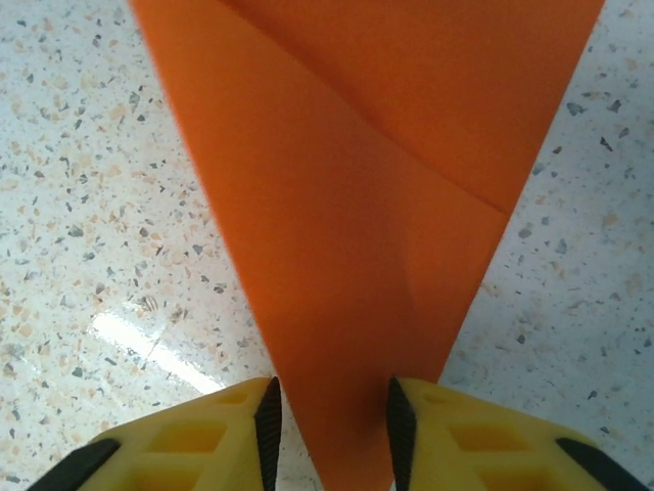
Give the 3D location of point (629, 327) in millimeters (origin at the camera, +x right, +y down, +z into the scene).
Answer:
(76, 20, 100)

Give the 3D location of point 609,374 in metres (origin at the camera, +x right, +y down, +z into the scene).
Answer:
(0.071, 0.032, 0.100)

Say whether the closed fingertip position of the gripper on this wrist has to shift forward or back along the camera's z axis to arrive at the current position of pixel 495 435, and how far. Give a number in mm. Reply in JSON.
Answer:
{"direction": "back", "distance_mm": 24}

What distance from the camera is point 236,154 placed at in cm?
10.7

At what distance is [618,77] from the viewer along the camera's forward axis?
102mm

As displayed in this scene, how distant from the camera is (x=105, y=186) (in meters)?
0.114

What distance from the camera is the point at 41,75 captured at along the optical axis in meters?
0.117

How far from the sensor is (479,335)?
0.103 m

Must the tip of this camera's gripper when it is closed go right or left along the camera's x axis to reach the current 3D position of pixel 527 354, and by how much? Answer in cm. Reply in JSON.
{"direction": "right", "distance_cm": 5.0}

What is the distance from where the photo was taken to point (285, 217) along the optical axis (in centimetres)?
10.5

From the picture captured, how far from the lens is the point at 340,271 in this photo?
0.104m

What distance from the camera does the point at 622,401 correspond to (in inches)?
3.91

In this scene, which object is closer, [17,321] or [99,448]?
[99,448]

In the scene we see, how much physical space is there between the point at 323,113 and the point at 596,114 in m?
0.071

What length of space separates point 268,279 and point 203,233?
0.023 meters

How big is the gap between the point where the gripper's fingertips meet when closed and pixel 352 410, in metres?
0.013

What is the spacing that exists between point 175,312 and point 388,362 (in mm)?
60

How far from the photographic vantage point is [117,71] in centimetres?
11.5

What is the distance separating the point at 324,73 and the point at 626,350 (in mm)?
106

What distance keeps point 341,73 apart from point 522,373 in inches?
3.61

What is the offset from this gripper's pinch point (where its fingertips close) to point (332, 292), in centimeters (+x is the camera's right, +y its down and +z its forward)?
(0.0, -2.4, 1.1)

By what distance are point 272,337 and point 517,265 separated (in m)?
0.067

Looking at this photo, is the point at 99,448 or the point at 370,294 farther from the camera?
the point at 370,294

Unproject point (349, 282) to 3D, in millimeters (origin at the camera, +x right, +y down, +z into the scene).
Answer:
(6, 9, 104)
